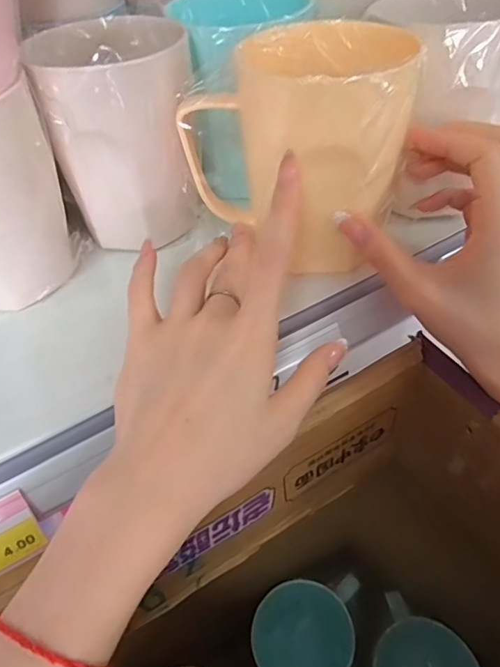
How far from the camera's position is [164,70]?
27.4 cm

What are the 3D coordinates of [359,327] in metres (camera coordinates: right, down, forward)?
(0.075, -0.004, 0.348)

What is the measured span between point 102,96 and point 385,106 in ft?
0.48

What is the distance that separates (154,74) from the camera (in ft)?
0.89

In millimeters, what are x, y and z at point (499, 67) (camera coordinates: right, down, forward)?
(137, -146, 283)

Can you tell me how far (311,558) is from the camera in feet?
1.81

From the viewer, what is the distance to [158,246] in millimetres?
336

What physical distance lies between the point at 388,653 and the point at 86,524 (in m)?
0.42

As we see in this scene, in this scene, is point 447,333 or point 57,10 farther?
point 57,10

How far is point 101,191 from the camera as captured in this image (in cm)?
30.6

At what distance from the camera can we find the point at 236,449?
8.12 inches

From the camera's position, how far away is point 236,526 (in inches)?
12.12

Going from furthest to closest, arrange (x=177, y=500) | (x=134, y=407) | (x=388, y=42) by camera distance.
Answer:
(x=388, y=42) > (x=134, y=407) > (x=177, y=500)

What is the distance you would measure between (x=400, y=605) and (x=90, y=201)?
0.46 metres

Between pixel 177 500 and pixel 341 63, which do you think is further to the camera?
pixel 341 63

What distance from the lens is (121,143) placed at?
0.28 m

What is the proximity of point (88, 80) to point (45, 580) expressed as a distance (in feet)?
0.77

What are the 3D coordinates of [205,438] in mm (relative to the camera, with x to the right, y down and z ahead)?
(-18, 42, 201)

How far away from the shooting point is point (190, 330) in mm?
228

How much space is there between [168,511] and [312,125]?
7.27 inches

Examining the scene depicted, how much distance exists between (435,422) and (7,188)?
0.28 metres

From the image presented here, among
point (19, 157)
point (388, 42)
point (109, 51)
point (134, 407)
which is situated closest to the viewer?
point (134, 407)
